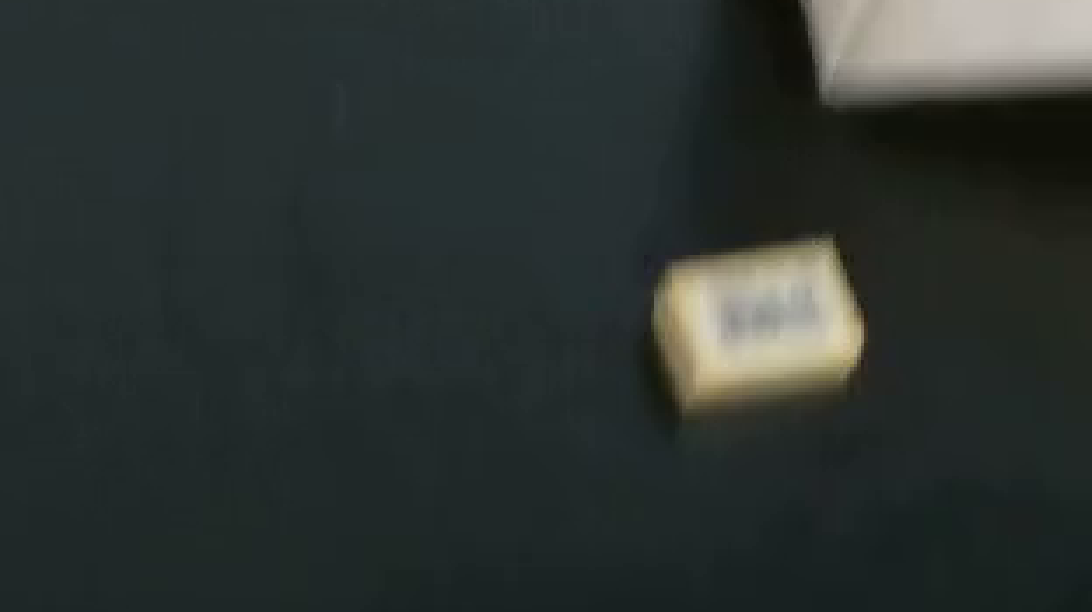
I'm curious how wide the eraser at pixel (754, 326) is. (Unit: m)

0.039 m.

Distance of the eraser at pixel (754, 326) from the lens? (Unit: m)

0.409 m.

